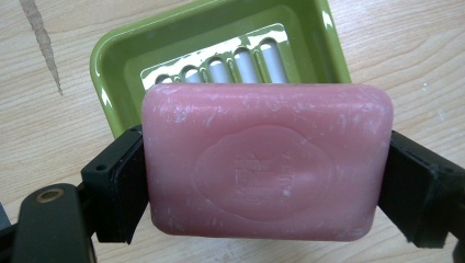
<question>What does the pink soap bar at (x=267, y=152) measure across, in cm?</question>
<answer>4.5 cm</answer>
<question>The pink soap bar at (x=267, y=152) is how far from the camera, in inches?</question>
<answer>2.5 in</answer>
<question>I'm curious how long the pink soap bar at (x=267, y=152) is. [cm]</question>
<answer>6.6 cm</answer>
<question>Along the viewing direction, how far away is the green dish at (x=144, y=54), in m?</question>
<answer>0.141 m</answer>
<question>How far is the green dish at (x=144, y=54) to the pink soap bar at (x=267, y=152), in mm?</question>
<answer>112 mm</answer>
